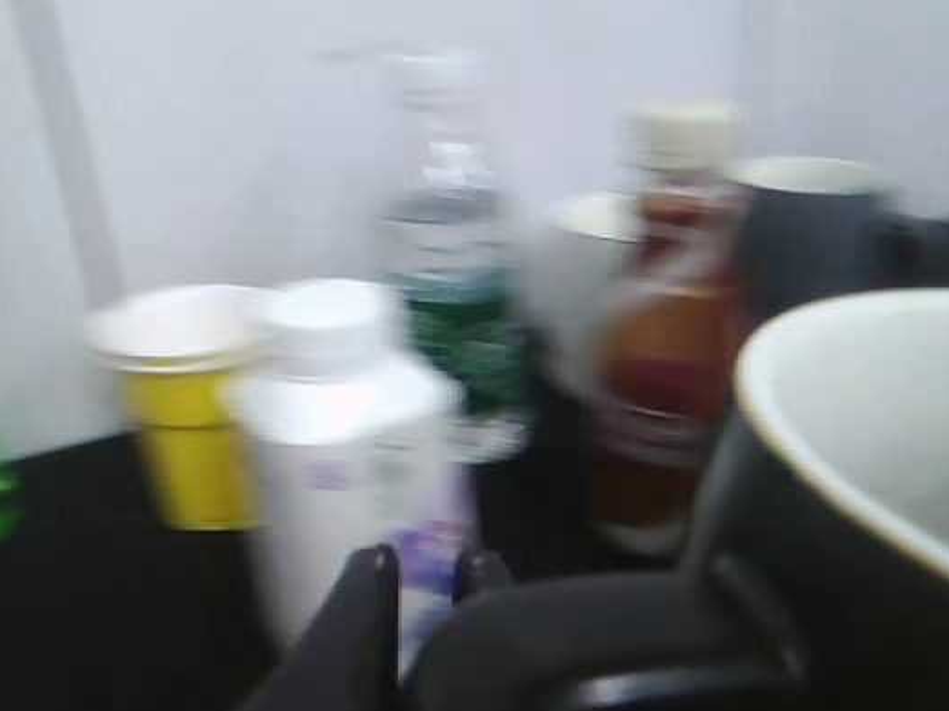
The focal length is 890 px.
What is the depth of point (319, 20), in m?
0.411
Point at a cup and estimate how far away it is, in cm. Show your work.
Pixel: (175, 344)
Edge pixels: (174, 288), (174, 526)
Apparent size = 526 - 288 = 238 px
True size ≈ 9.9 cm
Depth = focal length × true size / apparent size = 890 × 9.9 / 238 = 37.0 cm
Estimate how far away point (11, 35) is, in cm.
35.6
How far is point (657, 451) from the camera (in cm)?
30.9
